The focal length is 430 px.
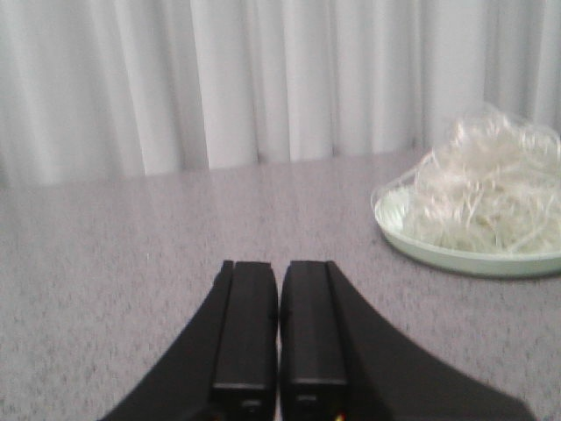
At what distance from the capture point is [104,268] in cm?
39.3

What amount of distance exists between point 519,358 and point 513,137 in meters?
0.175

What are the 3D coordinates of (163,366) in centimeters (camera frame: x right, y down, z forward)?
(-2.0, 2.9, 7.2)

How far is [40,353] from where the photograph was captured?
28.1cm

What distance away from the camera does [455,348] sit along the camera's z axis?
24.8cm

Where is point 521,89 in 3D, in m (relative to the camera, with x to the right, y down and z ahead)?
(0.399, -0.168, 0.719)

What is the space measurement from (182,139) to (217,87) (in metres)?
0.121

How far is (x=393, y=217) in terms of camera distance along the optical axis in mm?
429

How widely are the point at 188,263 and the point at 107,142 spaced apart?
450mm

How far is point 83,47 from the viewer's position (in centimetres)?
69.3

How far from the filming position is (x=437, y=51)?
0.693 m

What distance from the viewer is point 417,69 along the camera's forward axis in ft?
2.369

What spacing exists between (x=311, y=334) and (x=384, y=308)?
22.1cm

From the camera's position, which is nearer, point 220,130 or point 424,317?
point 424,317

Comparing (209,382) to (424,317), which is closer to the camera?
(209,382)

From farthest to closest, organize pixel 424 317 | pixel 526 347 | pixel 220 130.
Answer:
pixel 220 130 → pixel 424 317 → pixel 526 347

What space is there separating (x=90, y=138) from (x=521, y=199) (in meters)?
0.660

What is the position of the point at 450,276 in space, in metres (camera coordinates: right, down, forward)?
(0.128, 0.064, 0.326)

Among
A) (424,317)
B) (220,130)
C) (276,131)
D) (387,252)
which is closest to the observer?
(424,317)

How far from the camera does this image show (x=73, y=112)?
71.3 centimetres

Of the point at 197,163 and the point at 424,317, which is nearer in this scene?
the point at 424,317

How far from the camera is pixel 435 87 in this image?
0.713m

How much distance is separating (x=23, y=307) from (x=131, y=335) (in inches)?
4.54
